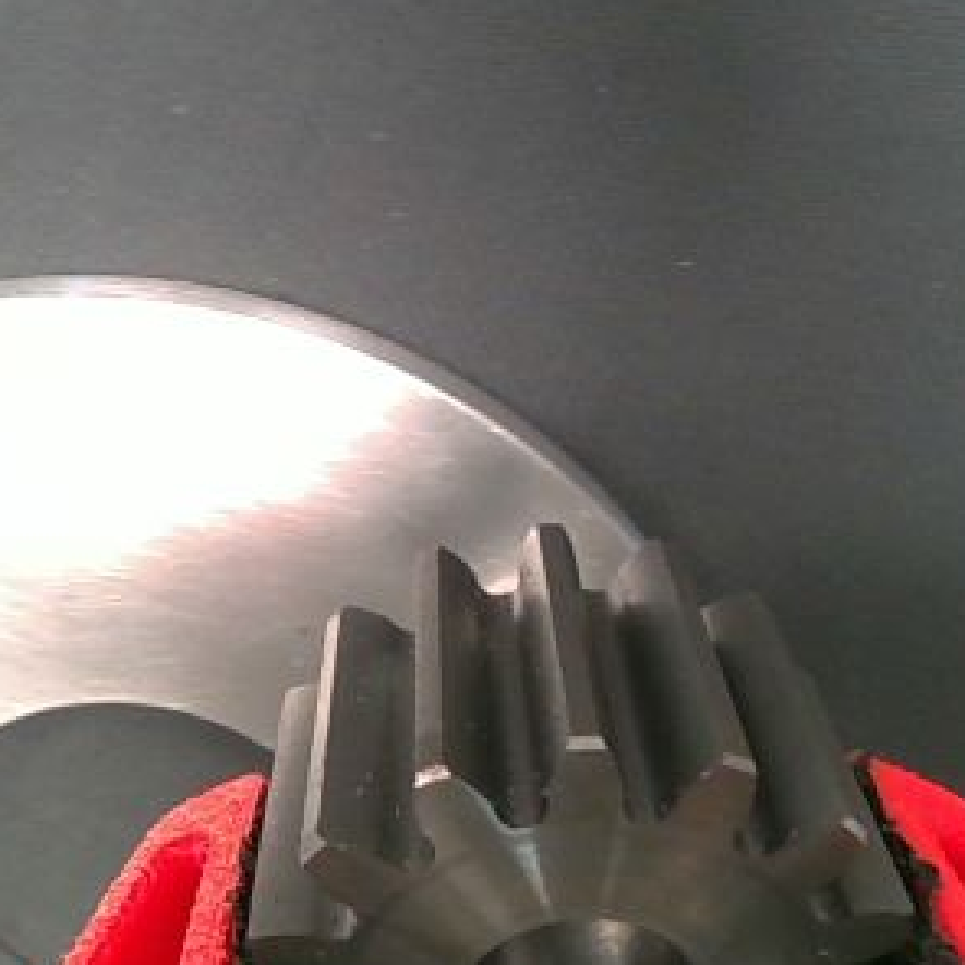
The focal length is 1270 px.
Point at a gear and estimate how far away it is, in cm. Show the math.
Location: (577, 891)
Edges: (263, 828), (906, 928)
Span in the image = sqrt((906 - 263)^2 + (928 - 828)^2) = 651 px
Actual span ≈ 4.1 cm
Depth = focal length * actual span / span in the image = 1270 * 4.1 / 651 = 8.0 cm
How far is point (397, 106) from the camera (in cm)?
11.2
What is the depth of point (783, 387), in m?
0.123
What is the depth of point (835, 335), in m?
0.121
